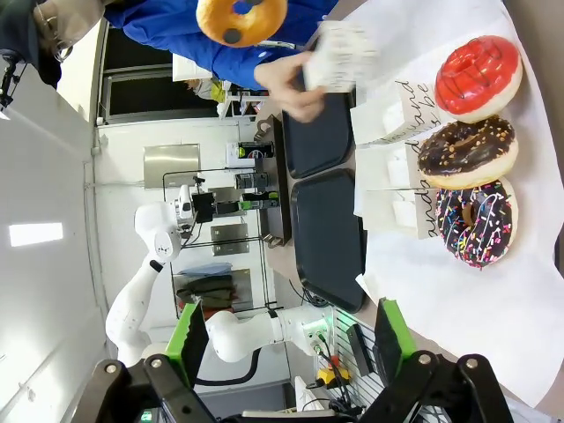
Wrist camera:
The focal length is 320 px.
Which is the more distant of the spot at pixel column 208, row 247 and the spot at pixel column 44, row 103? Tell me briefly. Probably the spot at pixel column 208, row 247.
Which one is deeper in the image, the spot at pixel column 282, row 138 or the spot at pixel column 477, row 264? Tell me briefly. The spot at pixel column 282, row 138, I'd say.
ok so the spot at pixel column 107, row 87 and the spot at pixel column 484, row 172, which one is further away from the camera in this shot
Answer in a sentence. The spot at pixel column 107, row 87 is the more distant one.
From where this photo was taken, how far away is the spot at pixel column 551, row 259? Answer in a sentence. That's 19.4 cm.
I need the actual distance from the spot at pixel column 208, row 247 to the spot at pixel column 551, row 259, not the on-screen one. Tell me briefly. roughly 435.2 cm
